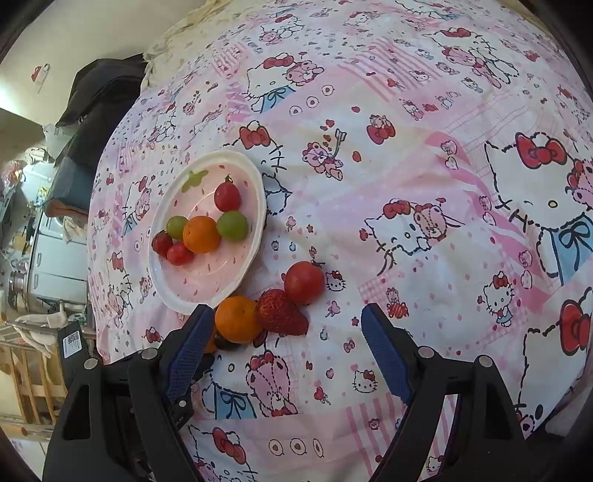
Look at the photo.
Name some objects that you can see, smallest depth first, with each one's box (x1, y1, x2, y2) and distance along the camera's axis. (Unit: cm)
- red tomato: [284, 261, 325, 305]; 16.8 cm
- red strawberry: [256, 289, 309, 336]; 17.0 cm
- orange fruit: [215, 296, 262, 343]; 18.1 cm
- green grape: [216, 211, 249, 242]; 22.4 cm
- orange fruit: [182, 216, 221, 254]; 23.0 cm
- red tomato: [214, 181, 241, 212]; 23.7 cm
- pink plate: [148, 150, 266, 315]; 24.9 cm
- red tomato: [167, 241, 194, 266]; 25.8 cm
- red tomato: [151, 231, 173, 257]; 26.5 cm
- green grape: [166, 216, 188, 240]; 26.8 cm

